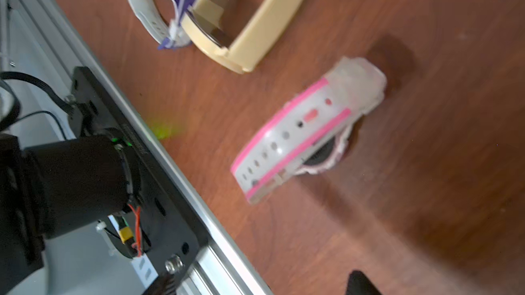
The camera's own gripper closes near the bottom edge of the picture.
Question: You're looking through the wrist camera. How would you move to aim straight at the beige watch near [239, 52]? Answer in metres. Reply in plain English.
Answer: 0.011 meters left and 0.065 meters up, then it's aligned.

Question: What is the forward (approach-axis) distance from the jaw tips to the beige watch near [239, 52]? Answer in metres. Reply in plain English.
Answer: 0.059 meters more.

